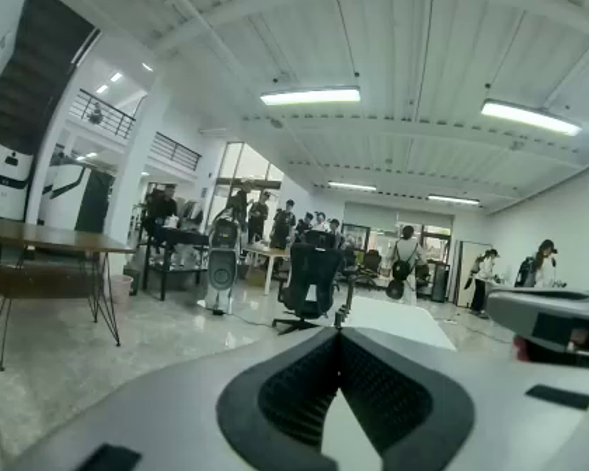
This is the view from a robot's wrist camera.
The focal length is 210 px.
### Let me know the depth of the spot at pixel x=377, y=175.
4.42 meters

### Which is closest to the camera between the spot at pixel x=164, y=229 and the spot at pixel x=254, y=145?
The spot at pixel x=164, y=229

### How far does the camera sit from the spot at pixel x=288, y=84?
2.35 meters

### How far off is the spot at pixel x=383, y=58 from the spot at pixel x=164, y=229?
3.06 meters

### Report the point-to-point distance between the spot at pixel x=377, y=175 and the spot at pixel x=288, y=84.
2.94 meters

### the depth at the spot at pixel x=355, y=112?
2.59 meters

### How far are the spot at pixel x=254, y=145 and the spot at pixel x=355, y=112 from each other?
2.21 meters

### Depth estimate for the spot at pixel x=383, y=58, please.
1.55 meters

